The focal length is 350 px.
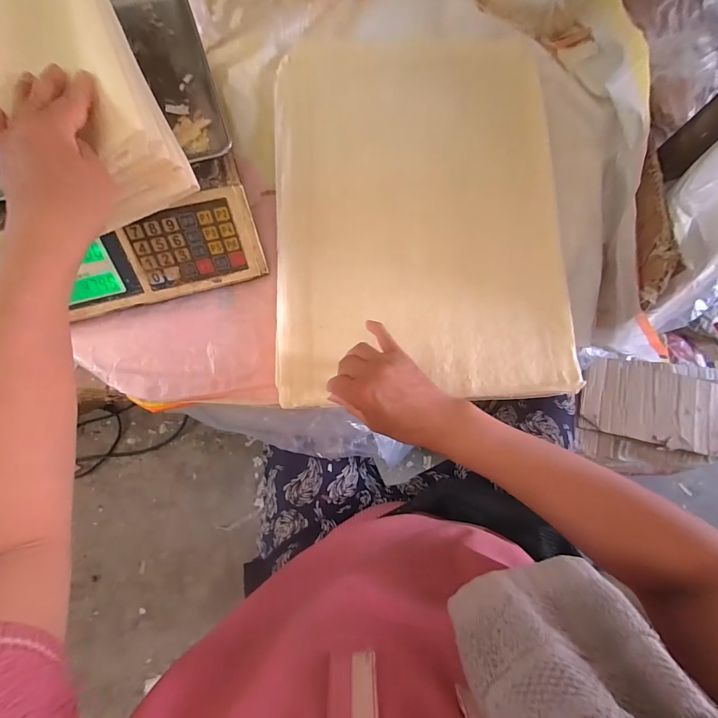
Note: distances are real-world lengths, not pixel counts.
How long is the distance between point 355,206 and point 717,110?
1.385ft

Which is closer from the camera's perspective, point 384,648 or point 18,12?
point 384,648

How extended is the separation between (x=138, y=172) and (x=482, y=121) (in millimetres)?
414

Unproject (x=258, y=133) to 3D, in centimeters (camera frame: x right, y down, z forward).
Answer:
(-13.4, -29.9, 46.7)

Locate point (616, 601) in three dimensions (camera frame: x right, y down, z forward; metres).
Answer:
(0.136, 0.129, 0.186)

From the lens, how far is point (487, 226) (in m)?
0.43

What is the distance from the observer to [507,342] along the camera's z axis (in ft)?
1.36

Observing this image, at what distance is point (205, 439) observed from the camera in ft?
2.91

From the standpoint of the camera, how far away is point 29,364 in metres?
0.23

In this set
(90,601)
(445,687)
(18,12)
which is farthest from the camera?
(90,601)

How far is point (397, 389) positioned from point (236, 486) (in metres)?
0.72

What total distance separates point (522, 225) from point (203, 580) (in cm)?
96.2

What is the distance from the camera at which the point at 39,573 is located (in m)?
0.21

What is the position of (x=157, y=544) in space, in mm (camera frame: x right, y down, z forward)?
(-474, 435, 825)

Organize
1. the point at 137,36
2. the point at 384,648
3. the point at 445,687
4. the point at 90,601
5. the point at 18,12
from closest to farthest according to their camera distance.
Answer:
the point at 445,687, the point at 384,648, the point at 18,12, the point at 137,36, the point at 90,601

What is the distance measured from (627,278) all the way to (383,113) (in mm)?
380

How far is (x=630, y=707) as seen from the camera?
153 millimetres

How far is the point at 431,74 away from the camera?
48.6 centimetres

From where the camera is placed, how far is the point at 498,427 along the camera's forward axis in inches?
11.50

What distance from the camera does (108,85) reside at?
0.27 meters

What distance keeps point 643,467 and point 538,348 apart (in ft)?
2.32

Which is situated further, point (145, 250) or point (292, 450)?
point (292, 450)

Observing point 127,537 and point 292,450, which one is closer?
point 292,450
